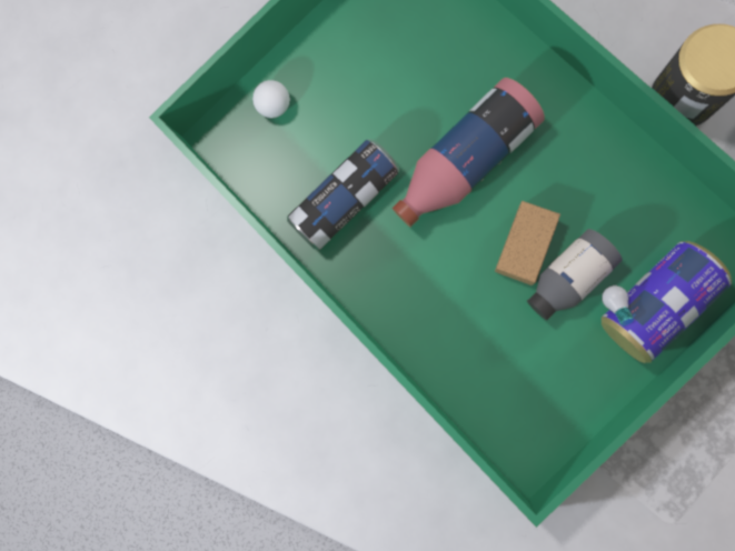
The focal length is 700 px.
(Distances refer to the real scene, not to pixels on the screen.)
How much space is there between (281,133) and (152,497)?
1032mm

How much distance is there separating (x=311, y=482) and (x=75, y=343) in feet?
1.087

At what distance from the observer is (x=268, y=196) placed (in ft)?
2.751

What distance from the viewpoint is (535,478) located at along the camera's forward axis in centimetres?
77.1

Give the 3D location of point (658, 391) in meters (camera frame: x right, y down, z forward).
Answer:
(0.292, 0.116, 0.714)

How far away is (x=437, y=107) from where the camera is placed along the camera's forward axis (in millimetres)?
829

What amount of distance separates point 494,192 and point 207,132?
1.159 ft

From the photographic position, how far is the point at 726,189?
756 mm

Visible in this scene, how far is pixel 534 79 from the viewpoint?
820mm

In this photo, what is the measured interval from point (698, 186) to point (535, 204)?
17.8cm

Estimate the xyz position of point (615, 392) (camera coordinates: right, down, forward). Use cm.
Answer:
(26.9, 12.7, 77.2)

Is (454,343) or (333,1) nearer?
(454,343)

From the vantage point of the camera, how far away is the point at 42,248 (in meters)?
0.865

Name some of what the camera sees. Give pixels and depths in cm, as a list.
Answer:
- box (527,242): 77.0 cm
- ball (270,99): 80.9 cm
- can (707,71): 69.4 cm
- bottle (470,150): 75.3 cm

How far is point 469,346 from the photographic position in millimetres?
794

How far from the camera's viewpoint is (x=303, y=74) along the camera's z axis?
0.851 meters

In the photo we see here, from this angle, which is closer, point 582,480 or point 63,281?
point 582,480
